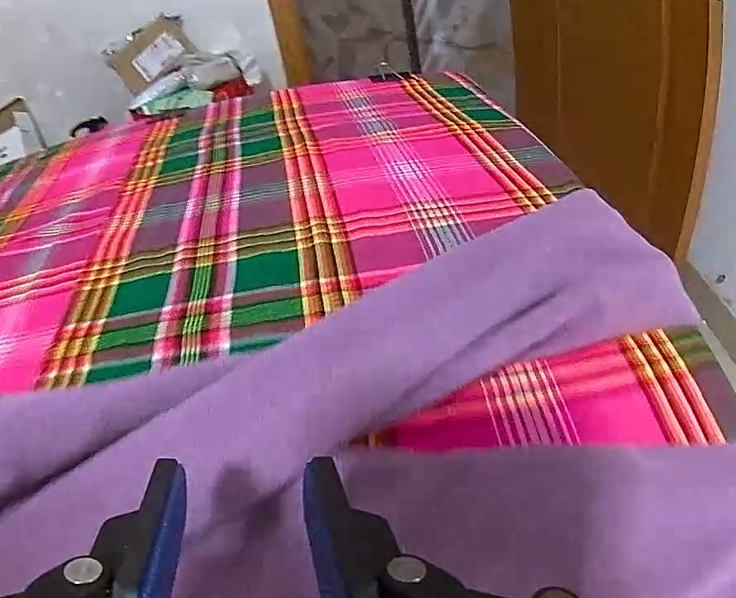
[INFO] the spot at <91, 329> camera distance: 25.6cm
[INFO] nearer to lens (the soft purple fleece garment @ <226, 573> / the pink-and-green plaid tablecloth @ <169, 256>): The soft purple fleece garment
[INFO] the soft purple fleece garment @ <226, 573> distance from the pink-and-green plaid tablecloth @ <169, 256>: 21.9cm
[INFO] proximity winner the spot at <173, 36> vs the spot at <656, 346>: The spot at <656, 346>
[INFO] the spot at <278, 47> range from camera: 130.6cm
[INFO] the spot at <82, 115> distance from viewpoint: 127.8cm
[INFO] depth at the spot at <509, 46>: 169.4cm
[INFO] distance between the spot at <345, 61> and the spot at <509, 46>: 63.4cm
